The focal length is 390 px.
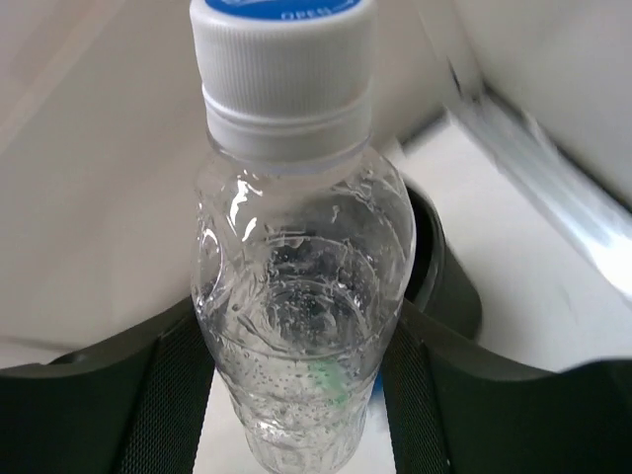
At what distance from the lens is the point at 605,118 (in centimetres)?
48.2

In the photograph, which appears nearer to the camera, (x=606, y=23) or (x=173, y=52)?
(x=606, y=23)

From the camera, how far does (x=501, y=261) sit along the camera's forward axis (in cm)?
60.4

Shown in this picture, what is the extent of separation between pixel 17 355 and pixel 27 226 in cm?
41.4

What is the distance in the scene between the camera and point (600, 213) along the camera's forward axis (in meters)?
0.55

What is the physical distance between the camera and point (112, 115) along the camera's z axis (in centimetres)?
61.9

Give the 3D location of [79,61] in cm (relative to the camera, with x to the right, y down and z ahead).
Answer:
(-33.9, -26.0, 54.8)

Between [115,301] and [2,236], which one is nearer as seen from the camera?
[2,236]

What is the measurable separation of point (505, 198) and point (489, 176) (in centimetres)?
5.4

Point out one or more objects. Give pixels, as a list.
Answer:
- clear bottle (296,296)

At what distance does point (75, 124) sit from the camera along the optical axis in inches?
24.10

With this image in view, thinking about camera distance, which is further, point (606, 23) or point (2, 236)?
point (2, 236)

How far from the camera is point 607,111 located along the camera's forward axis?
0.47m

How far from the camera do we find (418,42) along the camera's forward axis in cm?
69.2

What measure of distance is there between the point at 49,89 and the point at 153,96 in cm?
14.2

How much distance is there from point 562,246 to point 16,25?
80.3 centimetres

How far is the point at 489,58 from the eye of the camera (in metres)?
0.69

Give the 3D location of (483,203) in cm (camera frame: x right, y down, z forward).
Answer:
(28.5, -6.6, 65.6)
